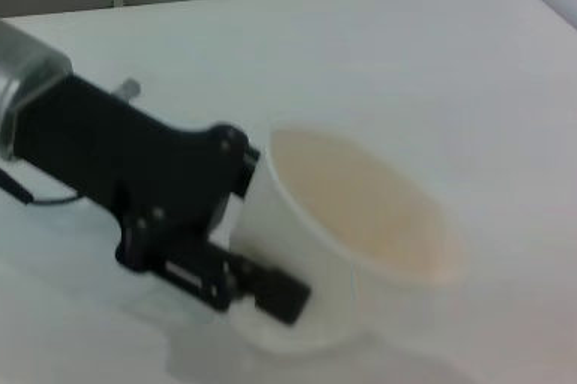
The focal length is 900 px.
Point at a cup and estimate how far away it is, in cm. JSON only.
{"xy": [349, 216], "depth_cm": 40.1}
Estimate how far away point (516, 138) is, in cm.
59.1
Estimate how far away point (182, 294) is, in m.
0.474
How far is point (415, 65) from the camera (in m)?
0.669
